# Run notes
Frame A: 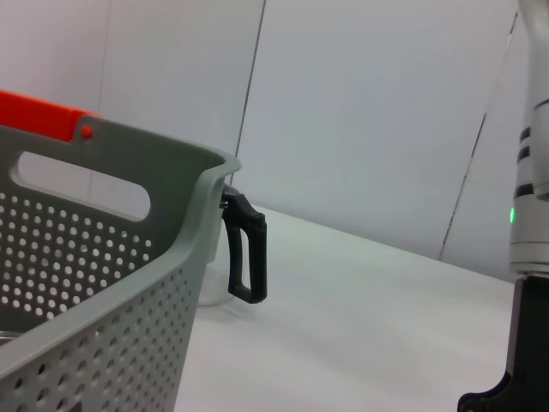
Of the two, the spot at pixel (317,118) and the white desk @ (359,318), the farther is the spot at pixel (317,118).
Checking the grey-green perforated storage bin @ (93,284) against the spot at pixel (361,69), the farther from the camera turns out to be the spot at pixel (361,69).
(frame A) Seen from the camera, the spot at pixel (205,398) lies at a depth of 39.7 cm.
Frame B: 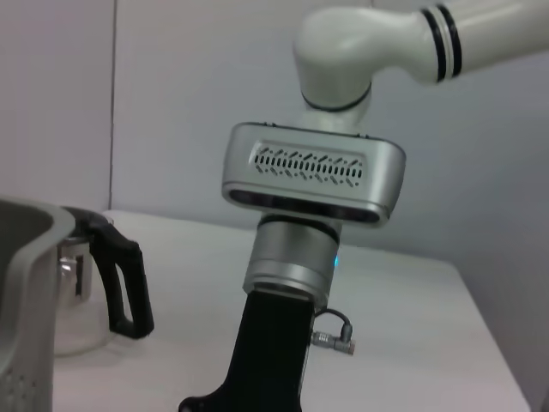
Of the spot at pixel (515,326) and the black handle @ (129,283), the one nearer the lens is the black handle @ (129,283).
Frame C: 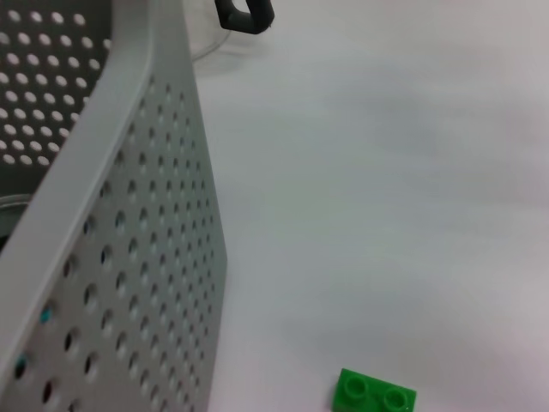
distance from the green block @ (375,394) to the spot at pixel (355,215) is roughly 10.3 cm
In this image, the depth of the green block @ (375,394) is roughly 21.1 cm.
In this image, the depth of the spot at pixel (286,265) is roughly 26.6 cm.
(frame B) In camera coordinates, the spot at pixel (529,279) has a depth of 85.5 cm.
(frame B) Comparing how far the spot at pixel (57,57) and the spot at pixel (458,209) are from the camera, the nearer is the spot at pixel (57,57).
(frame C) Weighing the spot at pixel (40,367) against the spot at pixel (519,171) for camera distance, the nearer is the spot at pixel (40,367).
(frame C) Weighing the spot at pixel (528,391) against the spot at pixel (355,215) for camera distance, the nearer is the spot at pixel (528,391).
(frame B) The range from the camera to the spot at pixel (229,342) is 53.1 cm.
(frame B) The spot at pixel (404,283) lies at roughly 73.1 cm from the camera.
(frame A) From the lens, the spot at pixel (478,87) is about 80.2 cm away.
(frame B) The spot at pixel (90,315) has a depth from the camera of 54.4 cm.
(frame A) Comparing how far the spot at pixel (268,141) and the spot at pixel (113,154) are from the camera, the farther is the spot at pixel (268,141).
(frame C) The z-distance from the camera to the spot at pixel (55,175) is 9.2 cm.
